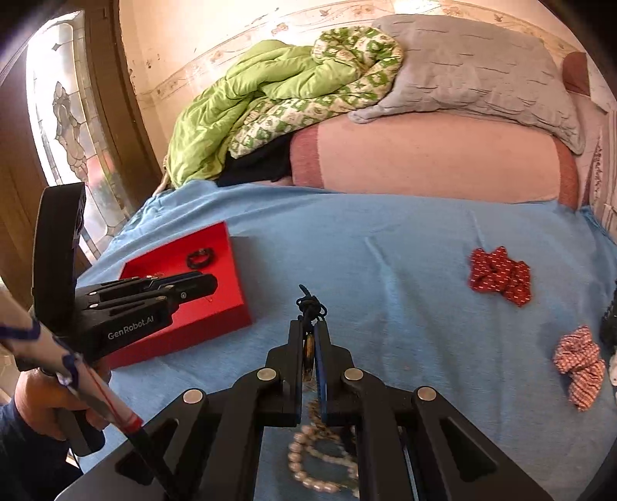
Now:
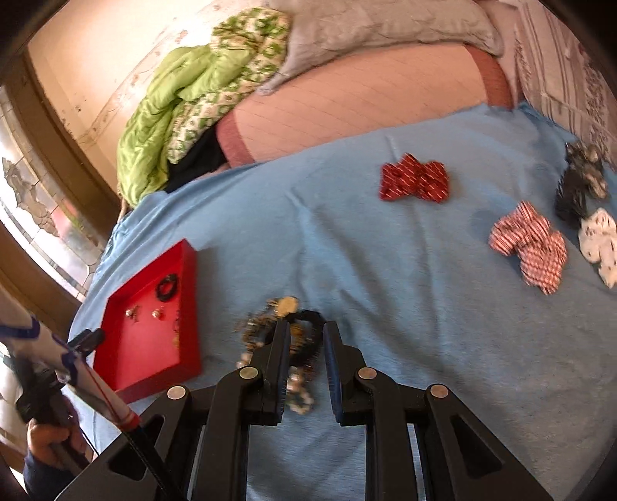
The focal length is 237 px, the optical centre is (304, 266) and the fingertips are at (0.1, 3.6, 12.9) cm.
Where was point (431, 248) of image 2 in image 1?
[505, 353]
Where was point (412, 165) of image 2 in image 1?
[507, 262]
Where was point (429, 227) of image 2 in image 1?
[506, 329]
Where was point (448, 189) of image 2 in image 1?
[529, 295]
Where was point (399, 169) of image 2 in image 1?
[495, 263]
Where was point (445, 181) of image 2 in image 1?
[528, 286]
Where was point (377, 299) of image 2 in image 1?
[456, 396]
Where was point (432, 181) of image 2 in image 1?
[520, 284]
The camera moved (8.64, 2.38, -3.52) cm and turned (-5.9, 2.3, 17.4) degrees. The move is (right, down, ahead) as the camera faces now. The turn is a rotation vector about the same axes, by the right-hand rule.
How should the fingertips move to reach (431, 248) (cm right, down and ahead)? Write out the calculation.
Same point in image 1: (505, 353)
Lens distortion: too large to triangulate
Depth ~ 20.9 cm
Right of the camera ~ 12.5 cm
Down from the camera ~ -1.7 cm
From the fingertips = (right, down, depth) - fingertips = (12.5, -1.7, 20.9) - (0.1, 3.6, 12.9) = (12.4, -5.3, 8.0) cm
Between the fingers? no
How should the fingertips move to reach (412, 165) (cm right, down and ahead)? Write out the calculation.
Same point in image 1: (507, 262)
Lens distortion: too large to triangulate
Depth ~ 24.2 cm
Right of the camera ~ 12.8 cm
Down from the camera ~ -12.0 cm
From the fingertips = (right, down, depth) - fingertips = (12.8, -12.0, 24.2) - (0.1, 3.6, 12.9) = (12.7, -15.6, 11.3) cm
Between the fingers? no
